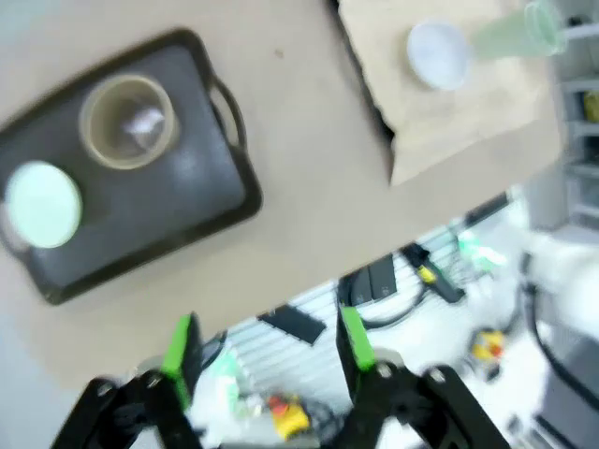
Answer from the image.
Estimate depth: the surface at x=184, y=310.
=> 504 mm
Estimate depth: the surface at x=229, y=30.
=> 418 mm
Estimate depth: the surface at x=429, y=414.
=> 94 mm
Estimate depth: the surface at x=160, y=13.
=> 390 mm
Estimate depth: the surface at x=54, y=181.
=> 366 mm
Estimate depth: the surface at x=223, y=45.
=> 422 mm
